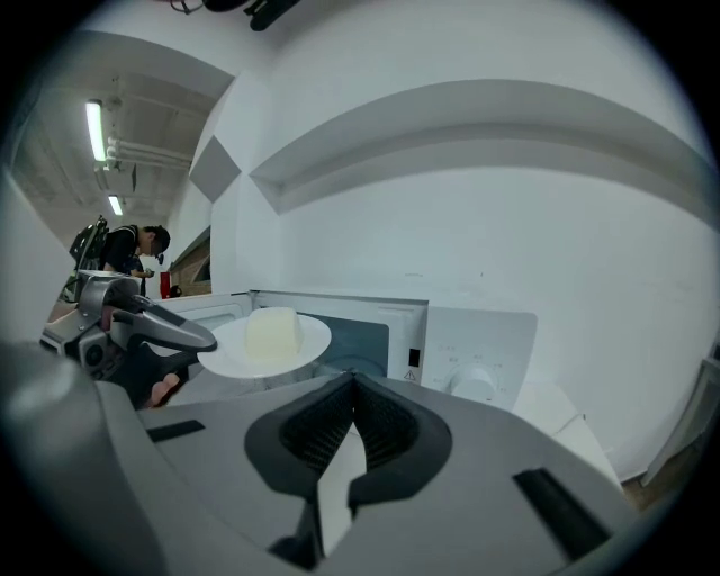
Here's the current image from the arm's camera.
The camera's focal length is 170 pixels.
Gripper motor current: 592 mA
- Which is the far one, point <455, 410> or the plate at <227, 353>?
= plate at <227, 353>
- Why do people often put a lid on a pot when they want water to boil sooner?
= The lid traps heat and steam, so the water warms up faster.
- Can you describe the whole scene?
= A wide-angle camera looks over a grey gripper with black fingertips towards a white appliance with a knob, set against plain white walls. On the left, another gripper is next to a white plate carrying a pale yellowish block. Further back, a person in dark clothes and a cap is bending forward under strip lights.
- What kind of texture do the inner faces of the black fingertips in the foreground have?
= They have a ridged, grooved texture.
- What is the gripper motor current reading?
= 592 mA
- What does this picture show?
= A fisheye view over a gripper shows a second gripper beside a white plate with a pale block on it, in front of an open white microwave.
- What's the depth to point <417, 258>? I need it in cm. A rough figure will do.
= 44
